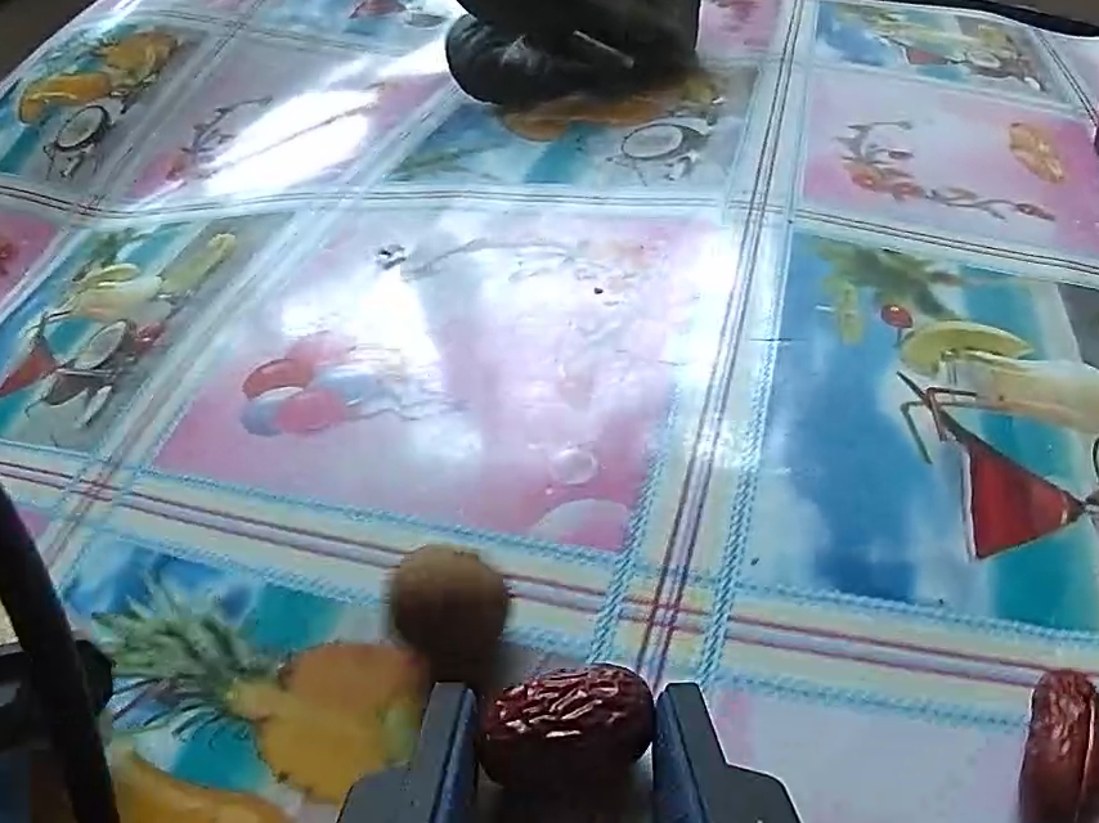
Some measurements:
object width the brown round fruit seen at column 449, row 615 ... 2.1 centimeters
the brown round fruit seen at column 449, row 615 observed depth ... 13.3 centimeters
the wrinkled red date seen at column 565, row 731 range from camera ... 12.0 centimeters
